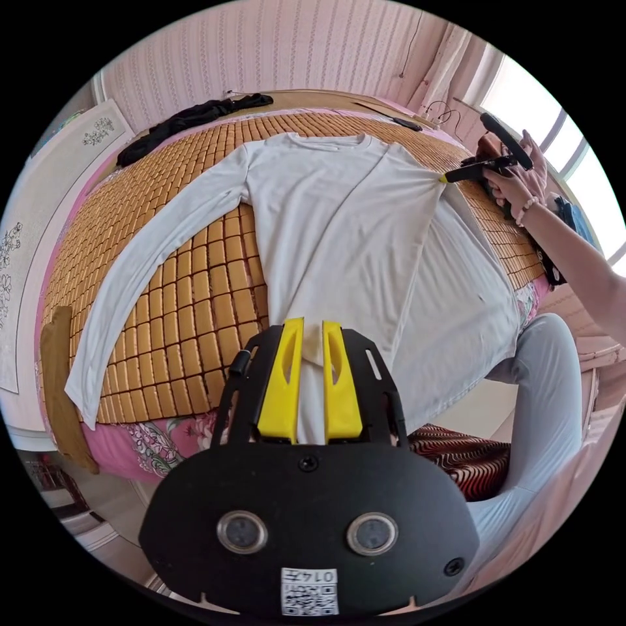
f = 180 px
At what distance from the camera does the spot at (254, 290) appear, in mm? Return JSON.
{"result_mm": 188}
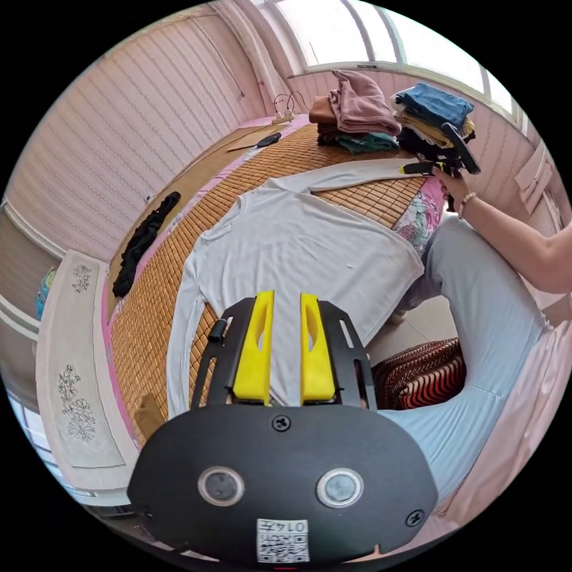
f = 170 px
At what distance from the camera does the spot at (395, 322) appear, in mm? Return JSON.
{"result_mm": 690}
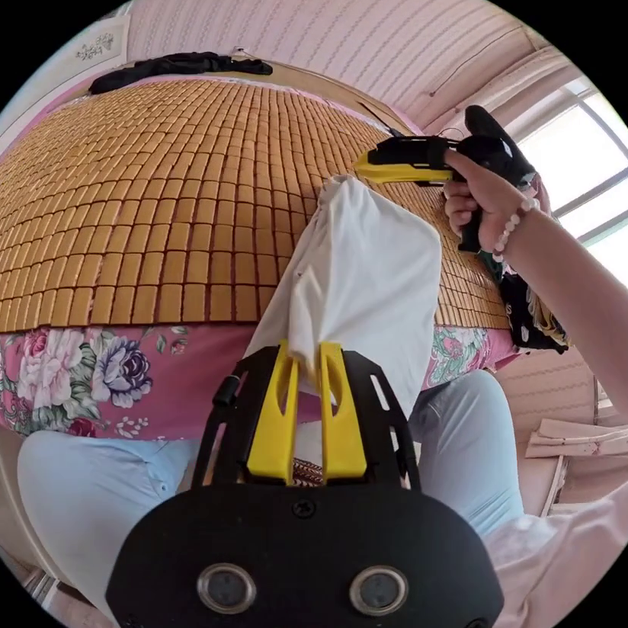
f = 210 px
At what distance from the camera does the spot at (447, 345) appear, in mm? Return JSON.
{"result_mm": 310}
